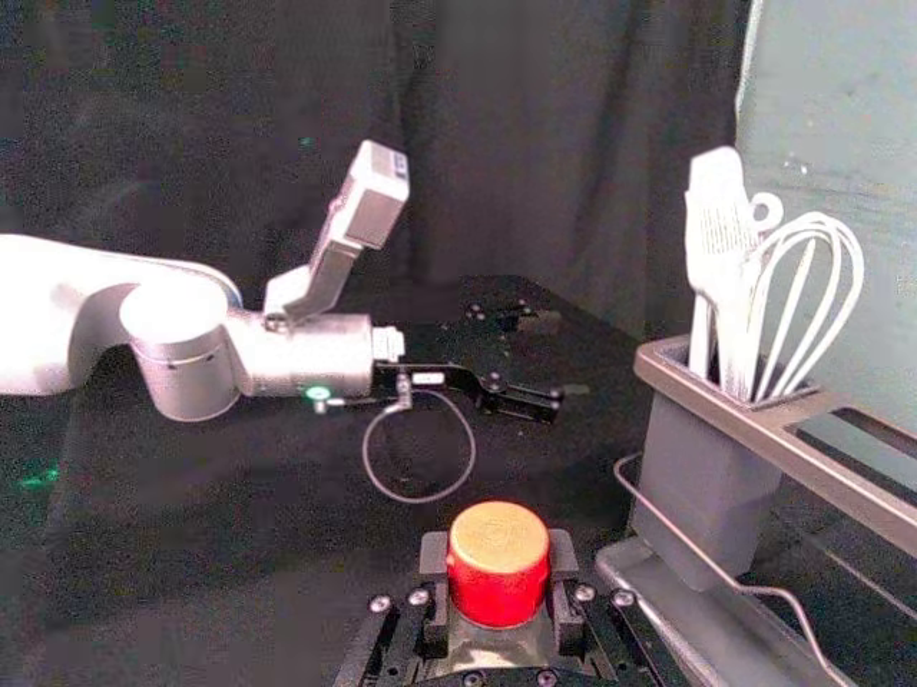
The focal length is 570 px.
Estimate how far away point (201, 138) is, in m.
0.665
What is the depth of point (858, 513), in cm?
20.1
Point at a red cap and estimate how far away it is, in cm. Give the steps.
Location: (499, 563)
Edges: (498, 501), (498, 627)
Span in pixels = 627 - 501 = 126 px
True span: about 3.0 cm
Depth = focal length * true span / span in pixels = 570 * 3.0 / 126 = 13.6 cm
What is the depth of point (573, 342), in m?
0.655
